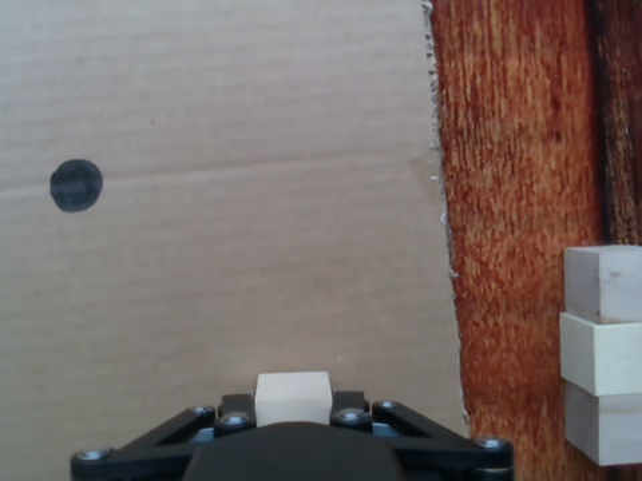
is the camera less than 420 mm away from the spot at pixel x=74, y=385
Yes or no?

yes

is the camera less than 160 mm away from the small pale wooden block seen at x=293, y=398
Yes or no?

no

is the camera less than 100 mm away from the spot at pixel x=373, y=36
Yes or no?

no

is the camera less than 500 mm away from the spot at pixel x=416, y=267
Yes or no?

yes

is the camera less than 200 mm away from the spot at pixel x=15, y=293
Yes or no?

no

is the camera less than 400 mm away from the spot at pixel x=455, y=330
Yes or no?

yes

